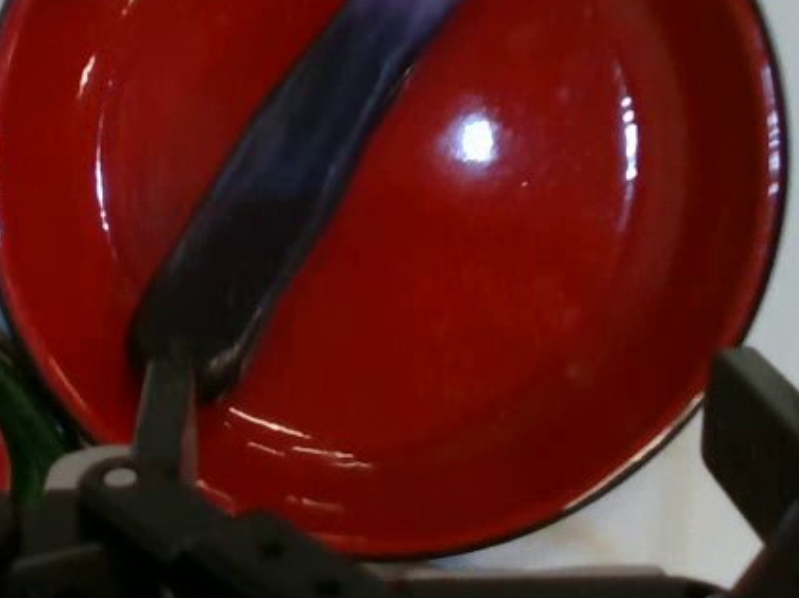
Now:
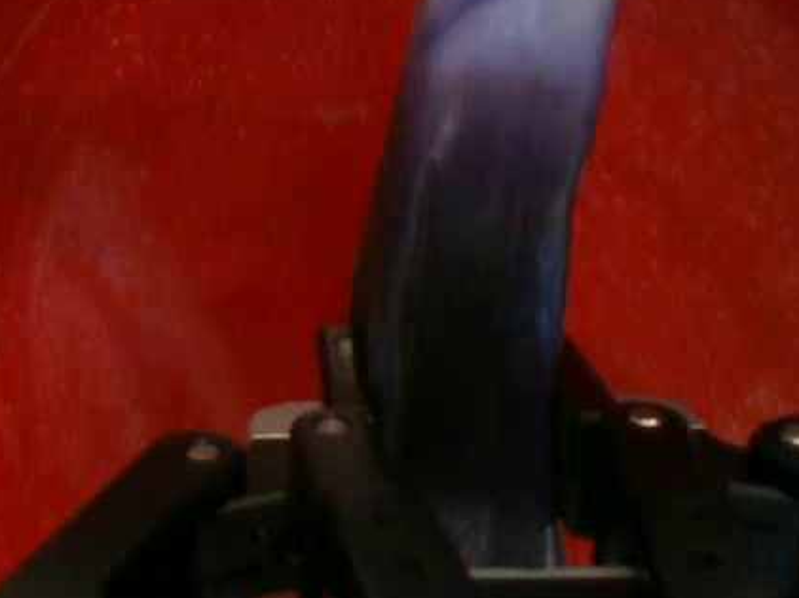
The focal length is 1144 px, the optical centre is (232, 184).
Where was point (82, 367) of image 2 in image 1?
[143, 126]
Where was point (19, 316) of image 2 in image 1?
[118, 81]
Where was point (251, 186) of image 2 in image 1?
[283, 50]
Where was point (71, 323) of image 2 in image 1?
[146, 97]
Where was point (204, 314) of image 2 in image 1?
[227, 118]
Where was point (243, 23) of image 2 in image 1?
out of view
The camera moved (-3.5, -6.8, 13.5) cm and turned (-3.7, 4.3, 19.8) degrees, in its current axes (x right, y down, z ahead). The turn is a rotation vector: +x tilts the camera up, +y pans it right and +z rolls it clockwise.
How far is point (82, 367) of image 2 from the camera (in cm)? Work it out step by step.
In image 1: (143, 126)
Lens distortion: small
Corrected for the turn = (143, 126) rotated by (3.7, -4.3, -19.8) degrees = (30, 101)
Disparity in y = 101 − 367 = -266 px
Pixels from centre = 101 − 184 = -83 px
Depth = (focal length × move down − pixels from centre × move ahead) / disparity = (1144 × (-6.8) − (-83) × 13.5) / (-266) = (-7779.2 − (-1120.5)) / (-266) = -6658.7 / (-266) = 25.0 cm
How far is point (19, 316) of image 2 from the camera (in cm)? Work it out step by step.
In image 1: (118, 81)
Lens distortion: small
Corrected for the turn = (118, 81) rotated by (3.7, -4.3, -19.8) degrees = (-11, 66)
Disparity in y = 66 − 316 = -250 px
Pixels from centre = 66 − 184 = -118 px
Depth = (focal length × move down − pixels from centre × move ahead) / disparity = (1144 × (-6.8) − (-118) × 13.5) / (-250) = (-7779.2 − (-1593)) / (-250) = -6186.2 / (-250) = 24.7 cm
